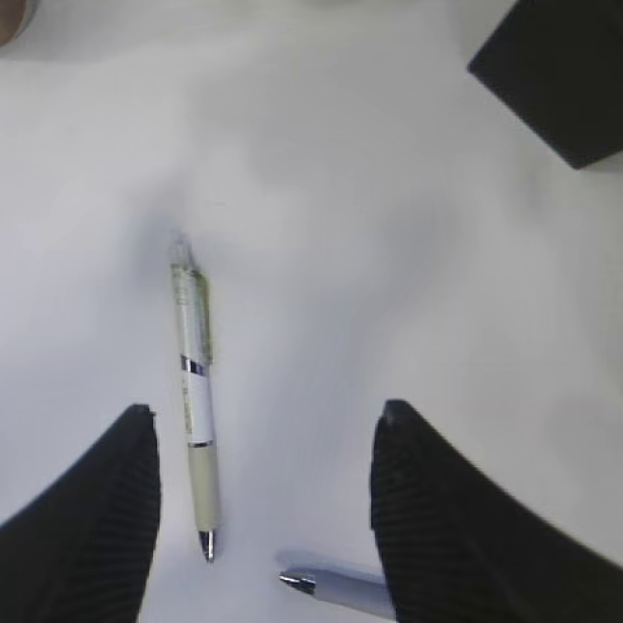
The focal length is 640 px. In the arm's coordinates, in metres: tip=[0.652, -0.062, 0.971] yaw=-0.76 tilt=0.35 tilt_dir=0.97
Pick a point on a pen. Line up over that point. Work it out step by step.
Pen: at (190, 284)
Going straight down, the gripper lands at: (277, 308)
Gap right in the picture ≈ -0.040 m
Gap up in the picture ≈ 0.012 m
Picture right, in the arm's axes = (cos(yaw), sin(yaw)) = (cos(-0.76), sin(-0.76)) = (0.725, -0.689)
Picture up, in the arm's axes = (-sin(yaw), cos(yaw)) = (0.689, 0.725)
Move = gap right × picture right + gap up × picture up = -0.040 × (0.725, -0.689) + 0.012 × (0.689, 0.725) = (-0.021, 0.036) m
Goal = tip + move = (0.652, -0.062) + (-0.021, 0.036) = (0.631, -0.026) m
Length of the move = √((-0.021)² + 0.036²) = 0.042 m
Lined up already (within 0.02 m)? 0.042 ≥ 0.02, so no
